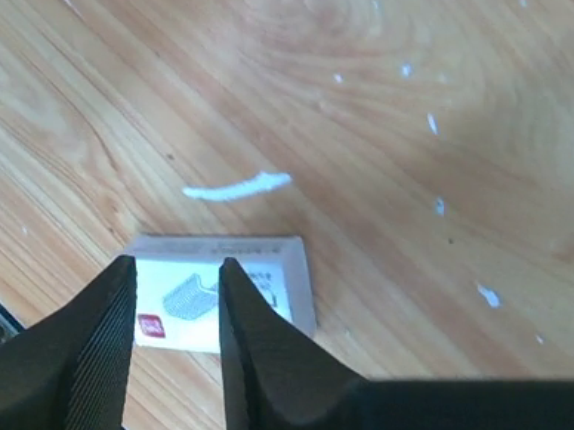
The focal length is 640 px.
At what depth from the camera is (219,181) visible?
0.181 meters

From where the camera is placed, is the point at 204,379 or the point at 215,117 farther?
the point at 204,379

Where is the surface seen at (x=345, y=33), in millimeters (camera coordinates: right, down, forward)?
(14, -44, 154)

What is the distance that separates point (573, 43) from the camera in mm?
140

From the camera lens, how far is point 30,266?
222mm

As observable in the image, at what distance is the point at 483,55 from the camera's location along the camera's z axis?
147 mm

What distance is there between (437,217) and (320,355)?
83 millimetres

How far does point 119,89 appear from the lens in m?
0.181

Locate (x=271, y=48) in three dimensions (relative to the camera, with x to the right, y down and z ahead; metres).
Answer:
(-0.004, -0.043, 0.162)

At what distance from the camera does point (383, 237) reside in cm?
17.1

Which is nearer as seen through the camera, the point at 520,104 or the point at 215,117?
the point at 520,104

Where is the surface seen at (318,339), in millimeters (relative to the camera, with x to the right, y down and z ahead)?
(9, 36, 190)

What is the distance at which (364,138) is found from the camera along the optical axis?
16.3cm

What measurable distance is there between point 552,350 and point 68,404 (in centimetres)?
13.3

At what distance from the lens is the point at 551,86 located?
0.145 metres

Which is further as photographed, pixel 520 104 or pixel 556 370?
pixel 556 370

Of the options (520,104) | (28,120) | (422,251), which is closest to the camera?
(520,104)

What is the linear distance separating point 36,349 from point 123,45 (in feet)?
0.368

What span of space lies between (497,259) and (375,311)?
3.6 cm

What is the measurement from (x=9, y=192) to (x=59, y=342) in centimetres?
14.1

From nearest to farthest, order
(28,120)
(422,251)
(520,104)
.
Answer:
(520,104) → (422,251) → (28,120)

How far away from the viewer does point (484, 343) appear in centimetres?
17.4

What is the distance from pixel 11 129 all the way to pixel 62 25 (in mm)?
43
